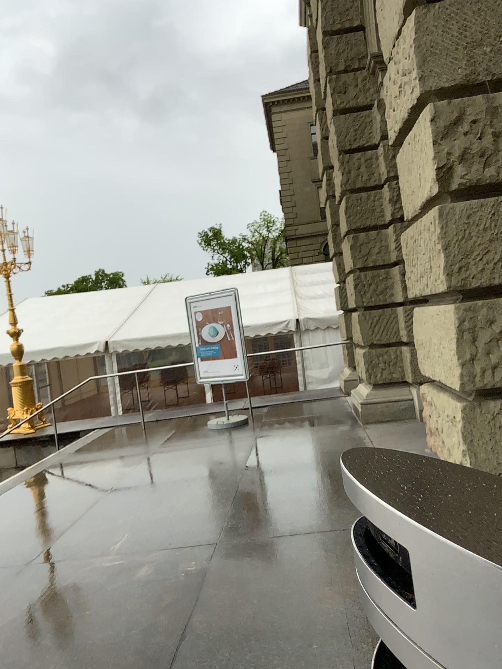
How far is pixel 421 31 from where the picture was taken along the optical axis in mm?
2844

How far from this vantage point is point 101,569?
3658mm

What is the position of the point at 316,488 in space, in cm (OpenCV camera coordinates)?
(53, 130, 465)

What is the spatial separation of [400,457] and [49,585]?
339 cm

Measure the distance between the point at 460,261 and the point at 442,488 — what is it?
2315 millimetres

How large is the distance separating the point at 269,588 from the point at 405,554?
262cm

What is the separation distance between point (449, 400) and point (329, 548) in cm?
130

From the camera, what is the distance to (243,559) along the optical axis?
11.5ft

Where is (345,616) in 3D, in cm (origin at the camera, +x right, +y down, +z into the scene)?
(45, 137, 270)

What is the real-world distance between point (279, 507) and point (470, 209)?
2.67 meters

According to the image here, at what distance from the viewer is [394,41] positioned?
328 cm

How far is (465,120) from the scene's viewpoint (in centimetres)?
277

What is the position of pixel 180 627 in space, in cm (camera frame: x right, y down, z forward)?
(-36, 149, 283)

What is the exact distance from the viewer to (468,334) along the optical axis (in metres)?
2.74

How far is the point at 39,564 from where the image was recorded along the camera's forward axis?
13.0 ft

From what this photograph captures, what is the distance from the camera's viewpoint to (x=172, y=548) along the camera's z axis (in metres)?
3.85

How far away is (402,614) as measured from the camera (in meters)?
0.60
